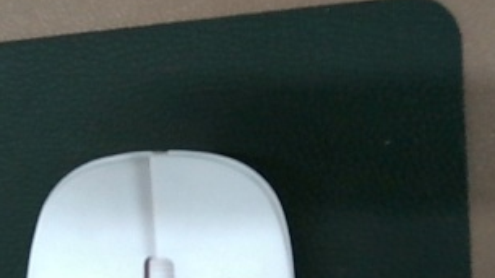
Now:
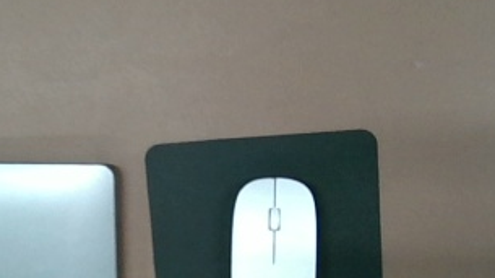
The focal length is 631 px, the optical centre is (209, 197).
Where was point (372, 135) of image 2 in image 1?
[446, 13]
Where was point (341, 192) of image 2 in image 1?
[361, 186]
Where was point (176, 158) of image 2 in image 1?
out of view
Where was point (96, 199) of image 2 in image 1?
out of view
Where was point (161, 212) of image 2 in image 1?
out of view
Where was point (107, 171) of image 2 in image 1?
out of view
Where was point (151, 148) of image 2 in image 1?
out of view
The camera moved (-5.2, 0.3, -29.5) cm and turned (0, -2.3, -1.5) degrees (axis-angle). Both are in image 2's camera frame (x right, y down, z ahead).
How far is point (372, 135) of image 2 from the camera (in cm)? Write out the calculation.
In image 1: (446, 13)
Lens distortion: small
With the camera's turn undone = (446, 13) rotated by (0, 2.3, 1.5) degrees = (480, 17)
Disparity in y = 17 - 135 = -118 px
Pixels from centre = 17 - 197 = -180 px
Depth = (focal length * move down - pixels from centre * move ahead) / disparity = (631 * 0.3 - (-180) * (-29.5)) / (-118) = (189.3 - 5310) / (-118) = -5120.7 / (-118) = 43.4 cm
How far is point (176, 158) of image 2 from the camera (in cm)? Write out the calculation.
In image 1: out of view, so can't triangulate
Estimated depth ≈ 45.2 cm
